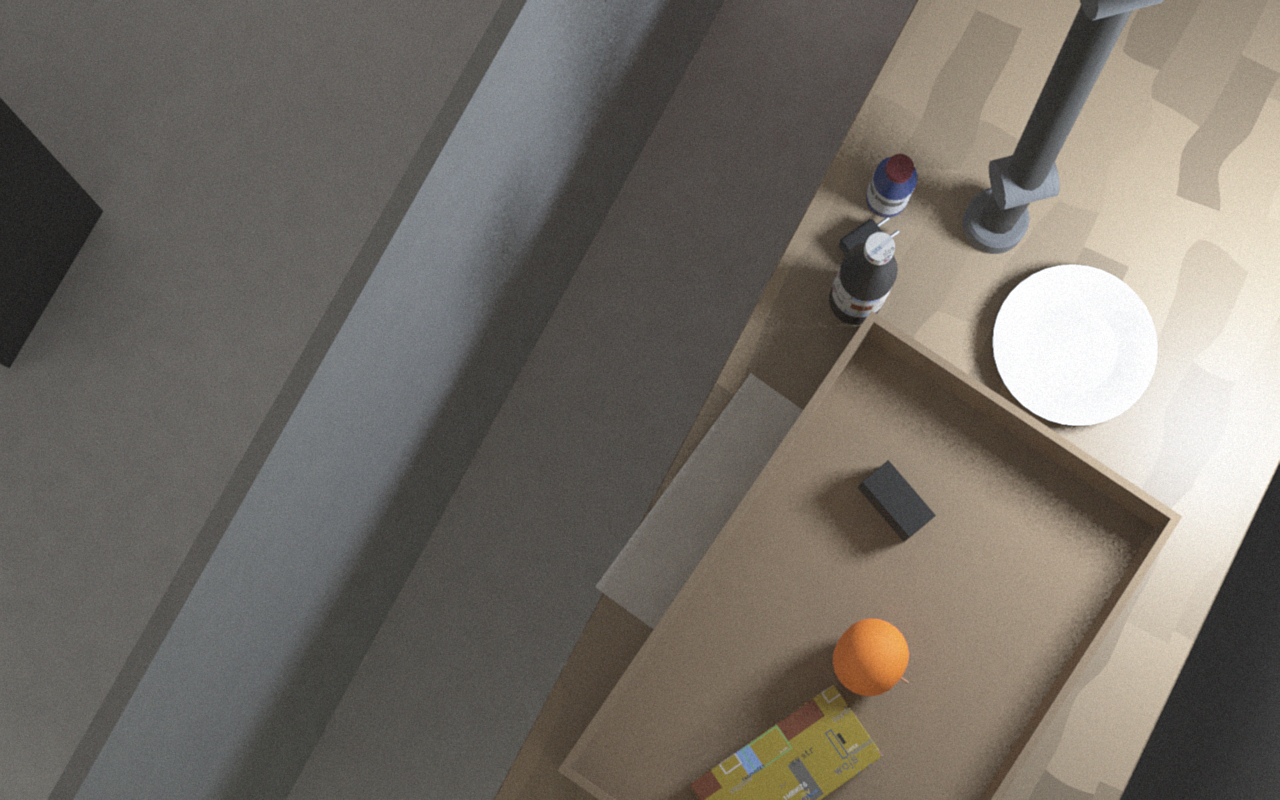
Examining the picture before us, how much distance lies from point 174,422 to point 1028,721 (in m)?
1.388

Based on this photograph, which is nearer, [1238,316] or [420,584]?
[1238,316]

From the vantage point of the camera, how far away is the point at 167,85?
10.144 ft

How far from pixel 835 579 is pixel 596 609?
10.44 inches

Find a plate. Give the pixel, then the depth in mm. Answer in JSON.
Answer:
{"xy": [1075, 345], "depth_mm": 2297}

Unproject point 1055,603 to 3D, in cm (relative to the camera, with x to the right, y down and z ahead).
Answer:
(45.7, 22.4, 224.5)

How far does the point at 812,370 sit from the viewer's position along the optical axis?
7.526ft

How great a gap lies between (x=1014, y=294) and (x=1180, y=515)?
30.7 cm

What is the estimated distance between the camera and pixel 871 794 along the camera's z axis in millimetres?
2205

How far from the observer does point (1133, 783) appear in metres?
2.742

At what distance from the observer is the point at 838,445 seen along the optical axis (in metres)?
2.275

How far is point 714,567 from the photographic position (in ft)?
7.378

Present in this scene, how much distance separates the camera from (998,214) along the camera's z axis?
2224 millimetres

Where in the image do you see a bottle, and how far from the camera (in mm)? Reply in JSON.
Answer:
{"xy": [891, 185], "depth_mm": 2232}

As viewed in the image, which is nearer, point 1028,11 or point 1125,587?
point 1125,587

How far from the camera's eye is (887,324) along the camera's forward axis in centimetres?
222.7

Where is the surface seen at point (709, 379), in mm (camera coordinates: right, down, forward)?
(103, -30, 3015)

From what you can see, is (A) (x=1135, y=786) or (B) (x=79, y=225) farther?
(B) (x=79, y=225)

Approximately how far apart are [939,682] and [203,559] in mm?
848
